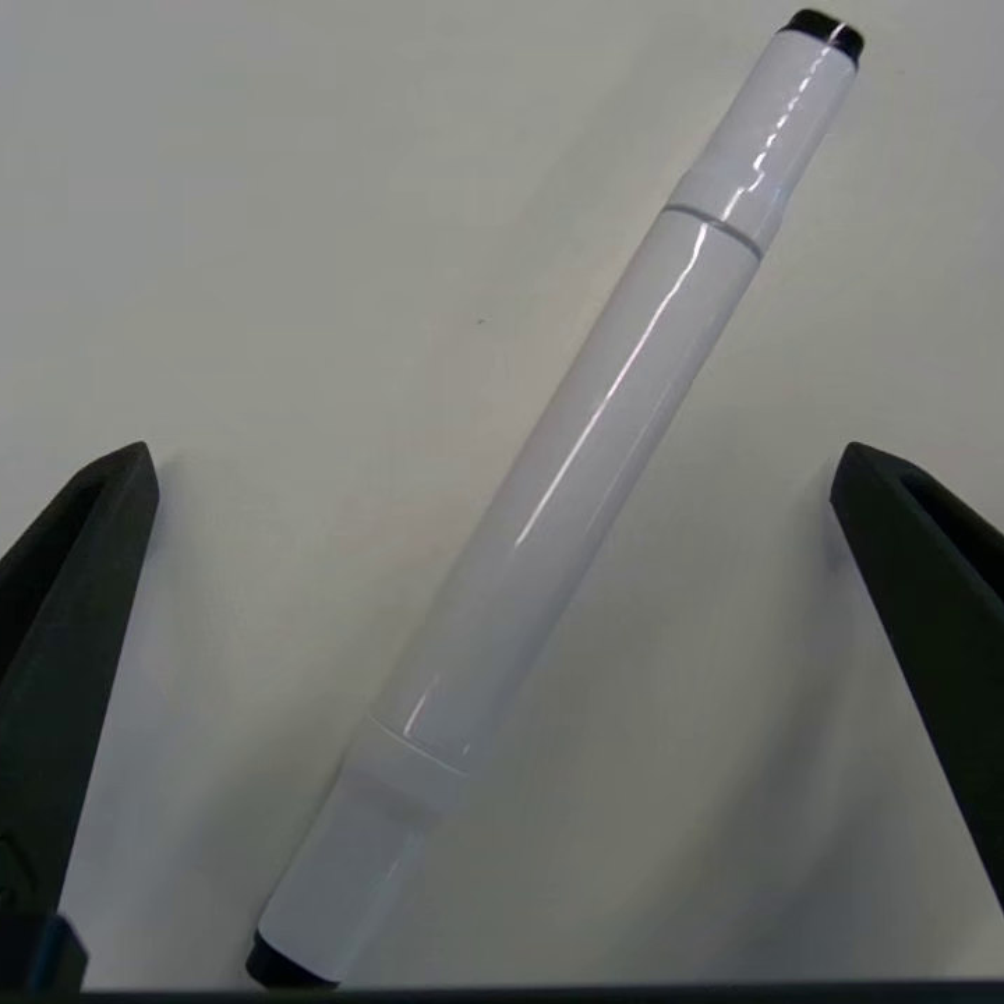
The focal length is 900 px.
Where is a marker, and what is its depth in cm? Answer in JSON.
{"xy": [434, 716], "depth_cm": 13.2}
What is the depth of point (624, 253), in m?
0.139
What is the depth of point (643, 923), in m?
0.128
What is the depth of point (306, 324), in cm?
13.9
